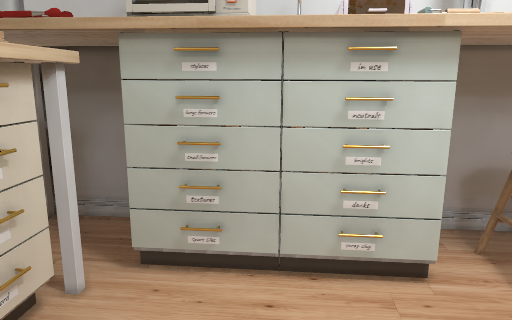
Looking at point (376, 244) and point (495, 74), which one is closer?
point (376, 244)

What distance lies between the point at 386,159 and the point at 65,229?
1.02 meters

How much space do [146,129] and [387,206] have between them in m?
0.82

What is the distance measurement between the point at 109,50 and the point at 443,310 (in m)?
1.69

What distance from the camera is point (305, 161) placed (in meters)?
1.25

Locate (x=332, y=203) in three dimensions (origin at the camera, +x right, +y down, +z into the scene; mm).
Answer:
(249, 142, 1267)

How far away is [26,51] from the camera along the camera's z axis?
0.94 m

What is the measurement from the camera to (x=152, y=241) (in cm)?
135.5

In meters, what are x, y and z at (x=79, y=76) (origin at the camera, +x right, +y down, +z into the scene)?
(-0.831, -0.393, 1.832)

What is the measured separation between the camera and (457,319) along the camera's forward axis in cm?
112.9

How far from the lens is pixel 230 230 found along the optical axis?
51.94 inches

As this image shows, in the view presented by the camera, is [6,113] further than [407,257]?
No

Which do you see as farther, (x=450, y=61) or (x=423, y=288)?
(x=423, y=288)

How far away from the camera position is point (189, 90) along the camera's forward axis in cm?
123.5

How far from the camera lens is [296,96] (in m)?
1.21

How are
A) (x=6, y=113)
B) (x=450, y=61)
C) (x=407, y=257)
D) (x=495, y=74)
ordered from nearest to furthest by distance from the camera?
1. (x=6, y=113)
2. (x=450, y=61)
3. (x=407, y=257)
4. (x=495, y=74)

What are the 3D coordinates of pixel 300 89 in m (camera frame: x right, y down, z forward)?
(0.137, -0.218, 1.202)

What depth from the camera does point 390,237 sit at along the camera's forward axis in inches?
50.07

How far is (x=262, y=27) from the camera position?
1.12 m

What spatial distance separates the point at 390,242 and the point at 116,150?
1316 mm

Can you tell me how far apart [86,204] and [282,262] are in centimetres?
111.2

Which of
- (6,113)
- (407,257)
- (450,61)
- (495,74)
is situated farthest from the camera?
(495,74)

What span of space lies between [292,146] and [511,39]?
3.024ft
